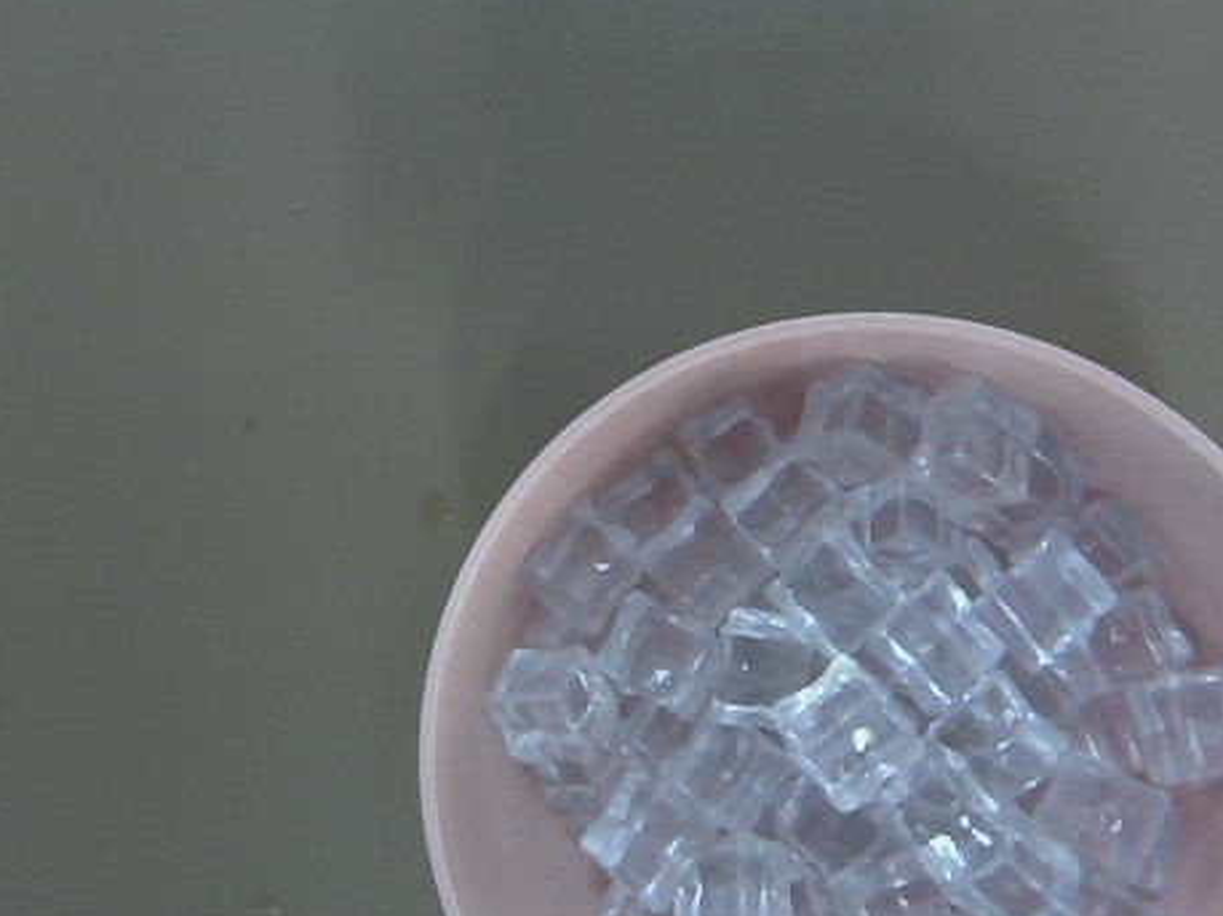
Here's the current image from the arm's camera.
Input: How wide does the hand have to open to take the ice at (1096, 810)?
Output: 2.2 cm
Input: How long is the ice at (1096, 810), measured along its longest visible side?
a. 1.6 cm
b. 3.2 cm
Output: b
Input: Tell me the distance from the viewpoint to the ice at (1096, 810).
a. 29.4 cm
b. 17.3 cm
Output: a
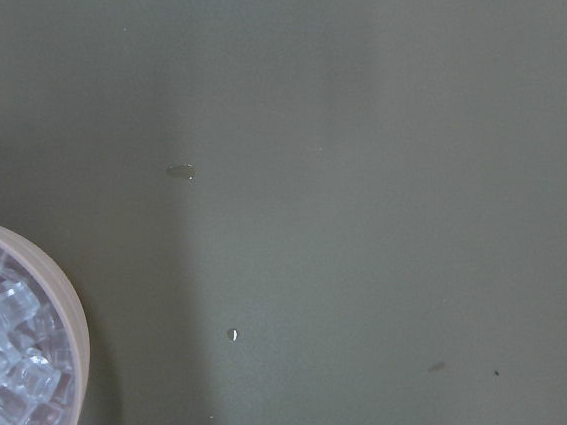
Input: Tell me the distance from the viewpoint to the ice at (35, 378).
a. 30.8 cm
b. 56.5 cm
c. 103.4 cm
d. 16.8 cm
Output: a
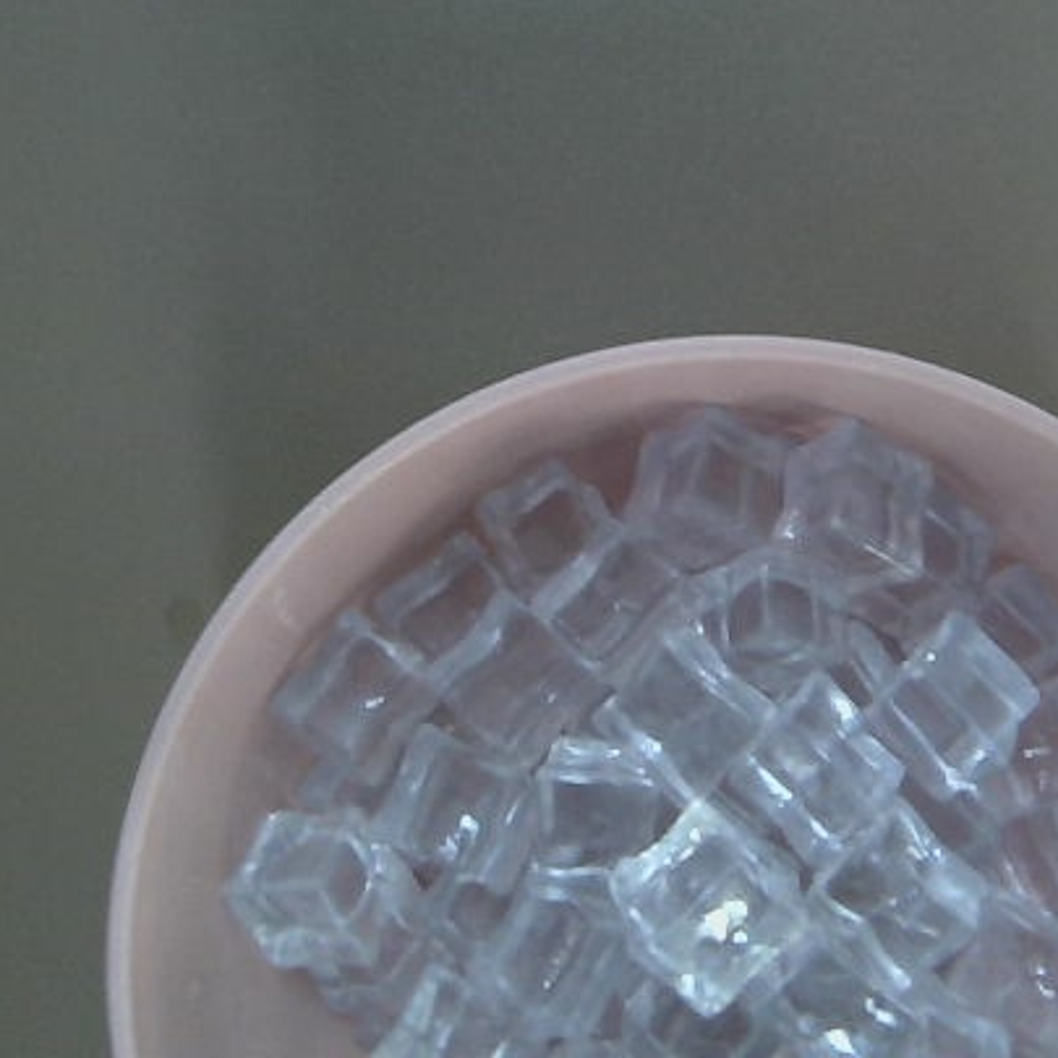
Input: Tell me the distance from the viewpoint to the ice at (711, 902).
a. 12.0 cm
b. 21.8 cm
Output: b
